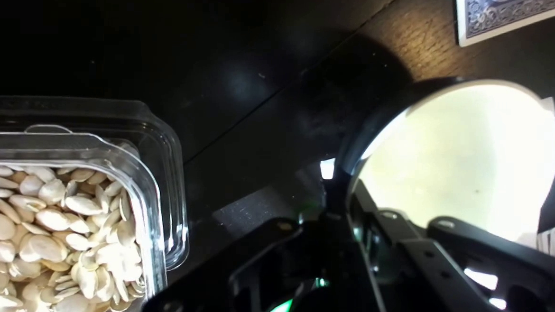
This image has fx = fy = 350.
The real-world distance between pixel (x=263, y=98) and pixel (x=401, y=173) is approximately 3.8 inches.
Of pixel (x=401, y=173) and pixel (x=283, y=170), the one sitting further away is pixel (x=283, y=170).
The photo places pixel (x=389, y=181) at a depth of 7.7 inches.
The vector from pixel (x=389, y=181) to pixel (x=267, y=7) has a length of 4.7 inches.
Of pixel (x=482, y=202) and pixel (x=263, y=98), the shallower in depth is pixel (x=482, y=202).
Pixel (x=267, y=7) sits 7.8 inches from the camera.
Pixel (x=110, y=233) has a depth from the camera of 7.6 inches.
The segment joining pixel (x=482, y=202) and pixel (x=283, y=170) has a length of 4.8 inches.
